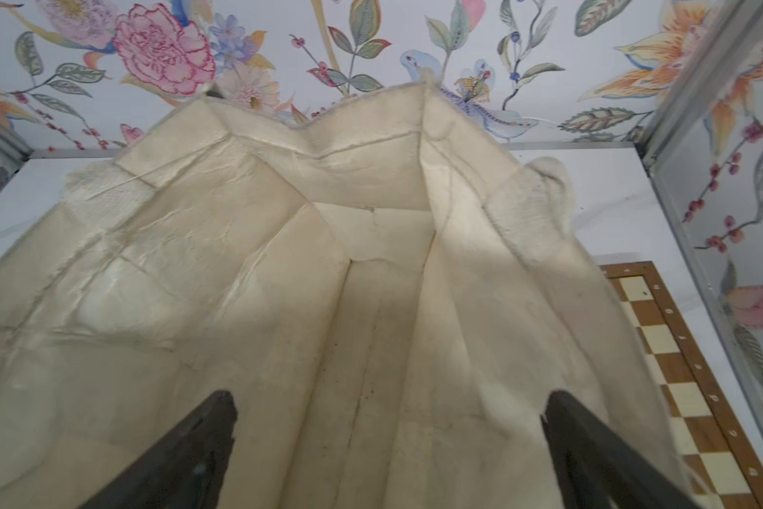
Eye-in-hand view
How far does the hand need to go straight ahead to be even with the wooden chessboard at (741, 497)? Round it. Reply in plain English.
Approx. 9 cm.

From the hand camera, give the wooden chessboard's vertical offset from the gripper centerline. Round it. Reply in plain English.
Just 22 cm down.

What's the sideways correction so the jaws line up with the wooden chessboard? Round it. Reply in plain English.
It comes to 28 cm right.

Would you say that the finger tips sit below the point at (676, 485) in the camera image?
No.

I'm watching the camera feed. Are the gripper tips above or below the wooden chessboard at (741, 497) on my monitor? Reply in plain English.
In the picture, the gripper tips are above the wooden chessboard at (741, 497).

